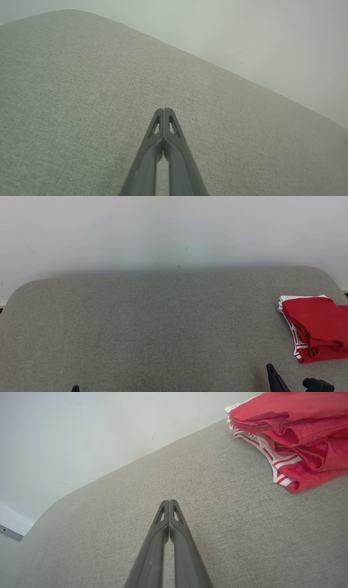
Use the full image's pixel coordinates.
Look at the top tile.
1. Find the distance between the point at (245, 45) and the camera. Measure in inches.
24.3 in
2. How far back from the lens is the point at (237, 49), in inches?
24.6 in
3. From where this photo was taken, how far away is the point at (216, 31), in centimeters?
59.5 cm
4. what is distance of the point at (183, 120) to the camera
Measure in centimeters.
22.6 cm
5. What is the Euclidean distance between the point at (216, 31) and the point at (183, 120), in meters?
0.477 m
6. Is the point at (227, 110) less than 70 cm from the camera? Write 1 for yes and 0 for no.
1
